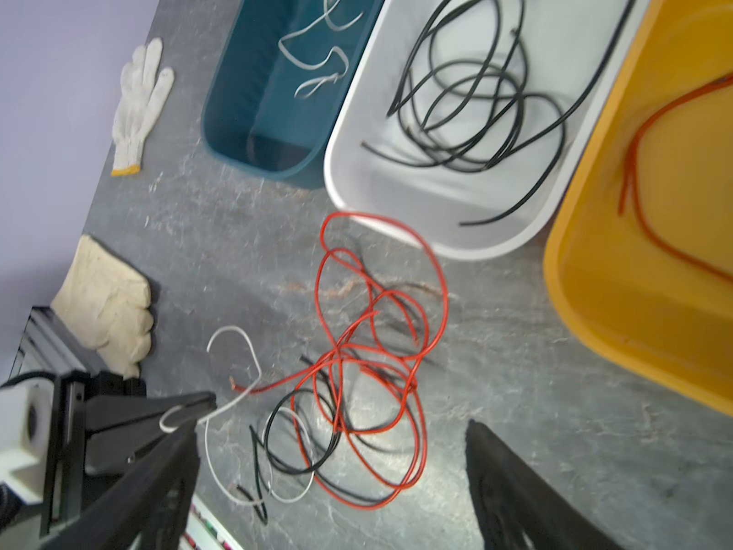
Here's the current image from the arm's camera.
Compared with the blue tub near (266,130), is the white tray near (431,197) further right or left in the photo?
Answer: right
If only the yellow bin near (653,312) can move, must it move right to line up with the gripper? (yes/no)
Answer: No
Determine whether a 30 centimeters forward translation of the gripper moves the fingertips beyond the point level with the white tray near (431,197). (yes/no)
Answer: Yes
